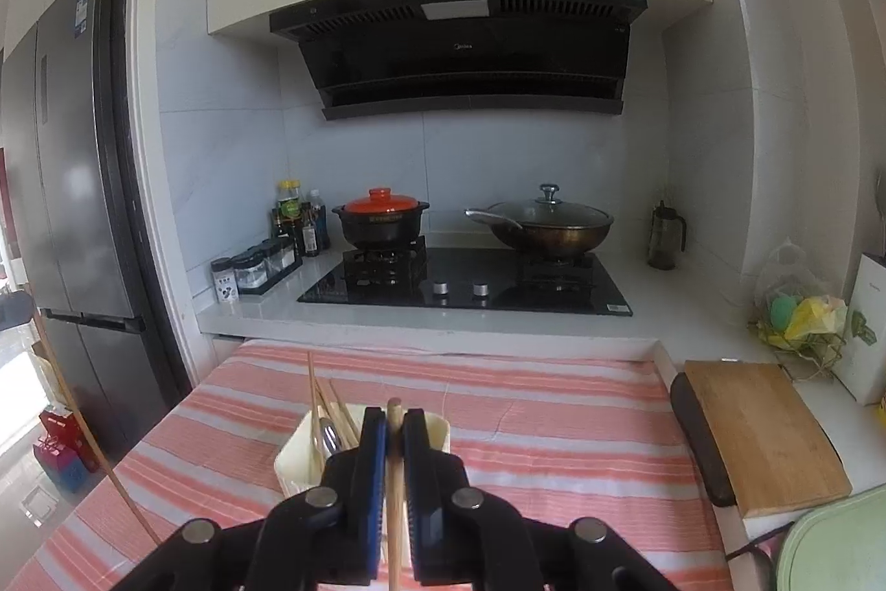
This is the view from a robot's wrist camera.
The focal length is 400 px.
**in this photo, which way does the red-lidded pot near (382, 220) have to slide to end up at the fridge near (76, 243): right or left?
A) right B) left**
B

**If the robot picked up the fridge near (76, 243), which horizontal direction would it need to carry it to reach the pink-and-white striped cloth near (568, 439)?
A) left B) right**
B

**In image coordinates, is the red-lidded pot near (382, 220) located right or left of the wok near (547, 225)?
A) left B) right**
A

**To reach where the pink-and-white striped cloth near (568, 439) sits, must the fridge near (76, 243) move closer to the camera or farther from the camera?
A) farther B) closer**
B

**The pink-and-white striped cloth near (568, 439) stays where it is. Does the fridge near (76, 243) need to move up or down in the image to get there?
A) up B) down**
B

